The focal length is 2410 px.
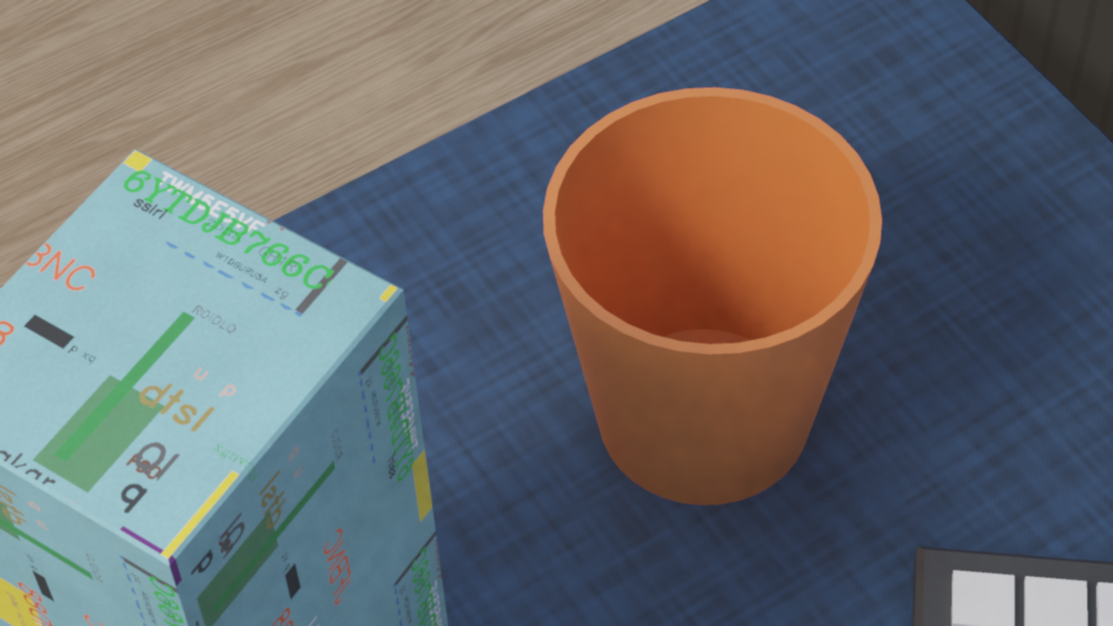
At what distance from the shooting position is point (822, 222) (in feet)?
2.14

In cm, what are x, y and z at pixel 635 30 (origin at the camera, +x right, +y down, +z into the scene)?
(5.2, -18.7, 160.0)

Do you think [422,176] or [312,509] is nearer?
[312,509]

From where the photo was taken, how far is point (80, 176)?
1.54 meters

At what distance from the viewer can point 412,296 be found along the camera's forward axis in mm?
722

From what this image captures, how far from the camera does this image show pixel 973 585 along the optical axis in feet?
2.10

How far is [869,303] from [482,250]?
11.7 centimetres

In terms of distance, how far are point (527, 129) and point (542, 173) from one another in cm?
1.9

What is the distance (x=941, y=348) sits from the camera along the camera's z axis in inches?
27.80

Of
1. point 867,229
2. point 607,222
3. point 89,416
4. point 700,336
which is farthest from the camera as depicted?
point 700,336

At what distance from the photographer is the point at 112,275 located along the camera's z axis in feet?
1.57

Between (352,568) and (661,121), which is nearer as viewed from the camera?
(352,568)

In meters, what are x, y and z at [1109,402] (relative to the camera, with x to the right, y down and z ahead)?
(0.159, 0.026, 0.694)

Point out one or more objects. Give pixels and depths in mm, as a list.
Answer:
- cup (709, 266): 689 mm

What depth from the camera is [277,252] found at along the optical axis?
0.48 m

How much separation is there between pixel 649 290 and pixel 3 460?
0.27 metres

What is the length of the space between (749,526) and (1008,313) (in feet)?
0.35

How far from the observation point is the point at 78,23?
1.62 m
